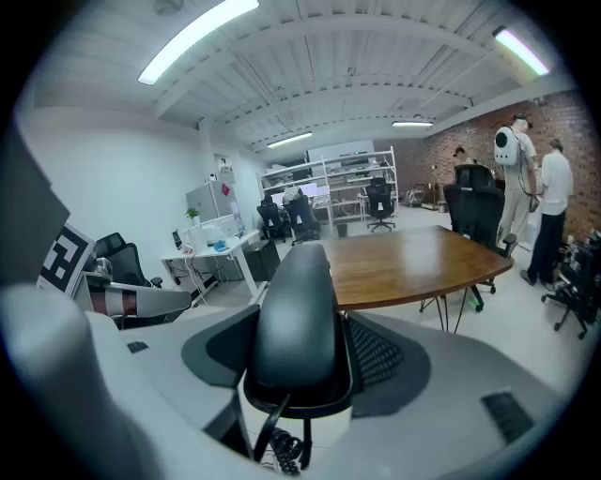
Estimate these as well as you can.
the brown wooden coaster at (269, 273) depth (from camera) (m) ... Not visible
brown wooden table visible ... True
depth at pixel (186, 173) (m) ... 1.60
